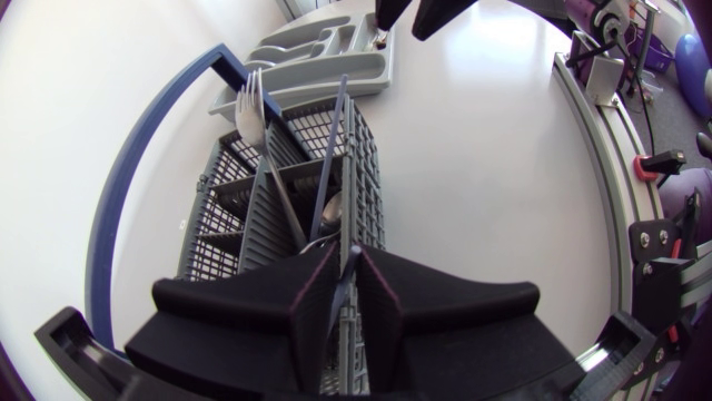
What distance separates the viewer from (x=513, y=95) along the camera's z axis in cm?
27.9

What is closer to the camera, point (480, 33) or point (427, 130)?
point (427, 130)

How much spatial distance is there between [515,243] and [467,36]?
386 millimetres

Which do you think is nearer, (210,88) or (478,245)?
(478,245)

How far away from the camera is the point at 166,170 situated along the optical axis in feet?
1.693

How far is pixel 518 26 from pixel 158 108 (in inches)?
23.29

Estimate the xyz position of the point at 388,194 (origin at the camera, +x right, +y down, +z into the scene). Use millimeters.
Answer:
(47, 14, 274)

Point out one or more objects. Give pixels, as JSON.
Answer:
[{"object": "slender utensil", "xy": [334, 131]}]

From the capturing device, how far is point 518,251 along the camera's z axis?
191 mm

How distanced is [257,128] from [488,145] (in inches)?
9.71

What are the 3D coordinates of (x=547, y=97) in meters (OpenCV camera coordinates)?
(0.285, -0.119, 0.256)

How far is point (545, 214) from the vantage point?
0.641 feet

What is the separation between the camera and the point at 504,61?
31.6cm

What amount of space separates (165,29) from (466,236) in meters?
0.890

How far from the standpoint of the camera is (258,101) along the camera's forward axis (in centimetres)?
16.5

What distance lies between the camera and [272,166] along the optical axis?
0.189 metres

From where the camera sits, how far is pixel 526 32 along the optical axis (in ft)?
1.107

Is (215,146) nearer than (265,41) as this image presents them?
Yes
